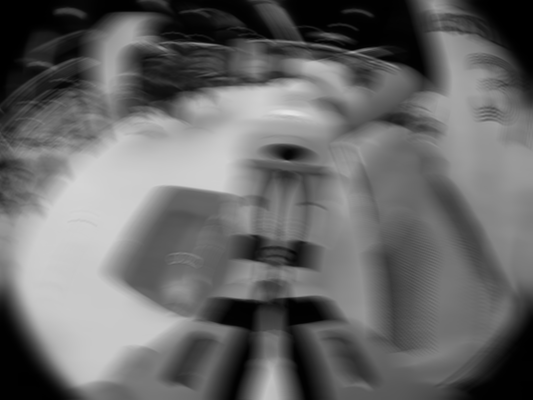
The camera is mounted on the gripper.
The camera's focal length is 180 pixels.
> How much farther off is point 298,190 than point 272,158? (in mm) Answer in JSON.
{"value_mm": 30}
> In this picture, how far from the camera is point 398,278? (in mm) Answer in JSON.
{"value_mm": 208}
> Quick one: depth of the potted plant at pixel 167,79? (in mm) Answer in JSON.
{"value_mm": 348}
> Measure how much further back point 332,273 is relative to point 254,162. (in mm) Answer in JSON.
{"value_mm": 77}
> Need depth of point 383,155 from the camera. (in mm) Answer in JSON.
{"value_mm": 315}
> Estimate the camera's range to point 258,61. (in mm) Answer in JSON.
{"value_mm": 4810}
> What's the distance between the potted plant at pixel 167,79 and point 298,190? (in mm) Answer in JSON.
{"value_mm": 502}
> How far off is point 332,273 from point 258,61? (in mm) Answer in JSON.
{"value_mm": 6874}
